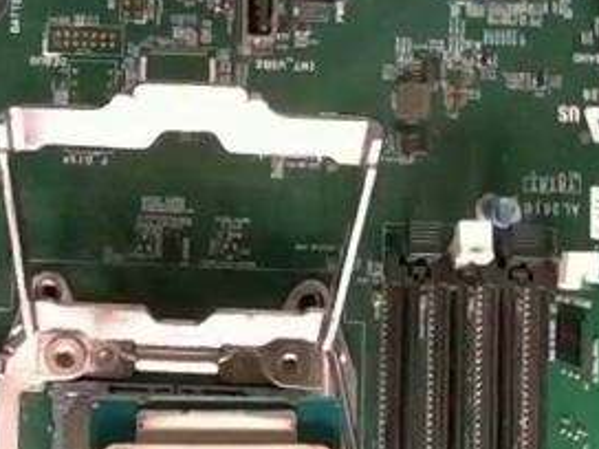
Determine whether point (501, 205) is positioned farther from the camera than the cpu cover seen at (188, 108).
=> yep
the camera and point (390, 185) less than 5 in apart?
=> nope
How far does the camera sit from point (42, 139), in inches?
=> 5.4
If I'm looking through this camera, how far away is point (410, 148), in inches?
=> 7.6
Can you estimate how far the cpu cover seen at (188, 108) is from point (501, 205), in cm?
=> 8.1
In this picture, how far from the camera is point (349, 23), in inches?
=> 7.6
